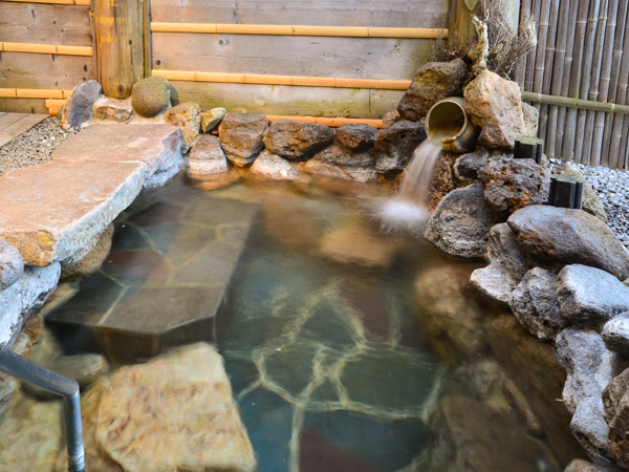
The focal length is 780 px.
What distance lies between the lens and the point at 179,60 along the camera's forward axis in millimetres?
5344

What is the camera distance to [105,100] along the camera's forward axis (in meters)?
5.19

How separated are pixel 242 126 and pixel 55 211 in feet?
7.05

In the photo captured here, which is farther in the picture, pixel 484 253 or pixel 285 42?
pixel 285 42

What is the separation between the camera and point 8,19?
5.16 metres

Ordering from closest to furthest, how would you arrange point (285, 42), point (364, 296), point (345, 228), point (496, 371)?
point (496, 371)
point (364, 296)
point (345, 228)
point (285, 42)

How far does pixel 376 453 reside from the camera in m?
2.52

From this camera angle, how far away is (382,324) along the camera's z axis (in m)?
3.31

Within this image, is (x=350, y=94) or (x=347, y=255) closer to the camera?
(x=347, y=255)

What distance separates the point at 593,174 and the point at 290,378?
245 cm

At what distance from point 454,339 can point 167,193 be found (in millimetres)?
2166

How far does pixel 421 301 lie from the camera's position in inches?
139

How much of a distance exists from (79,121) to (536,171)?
9.73 ft

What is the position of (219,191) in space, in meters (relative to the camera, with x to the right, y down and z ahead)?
(-0.59, -0.27, 4.77)

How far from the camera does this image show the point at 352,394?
9.26ft

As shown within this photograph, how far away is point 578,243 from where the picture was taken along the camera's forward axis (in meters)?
3.26

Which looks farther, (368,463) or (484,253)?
(484,253)

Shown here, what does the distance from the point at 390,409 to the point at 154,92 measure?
3079 millimetres

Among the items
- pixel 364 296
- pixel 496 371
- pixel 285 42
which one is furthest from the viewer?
pixel 285 42

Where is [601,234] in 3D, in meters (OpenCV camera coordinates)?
(1.18, -0.01, 3.37)

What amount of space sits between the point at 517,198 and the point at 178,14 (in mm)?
2736

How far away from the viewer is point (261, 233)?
4164 mm

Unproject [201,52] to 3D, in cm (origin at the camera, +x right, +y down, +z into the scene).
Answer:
(-77, -126, 530)
